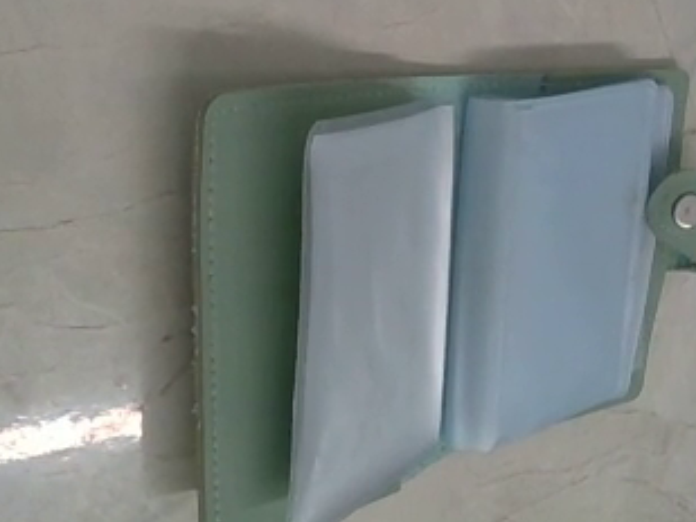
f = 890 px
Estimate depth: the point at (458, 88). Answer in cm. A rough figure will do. 21 cm
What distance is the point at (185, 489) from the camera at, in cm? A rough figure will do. 21 cm
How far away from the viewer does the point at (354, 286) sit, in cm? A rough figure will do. 20 cm
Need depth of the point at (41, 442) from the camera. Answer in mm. 184 mm
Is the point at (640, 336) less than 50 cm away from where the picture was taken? yes
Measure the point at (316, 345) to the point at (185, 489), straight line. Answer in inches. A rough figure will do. 2 in
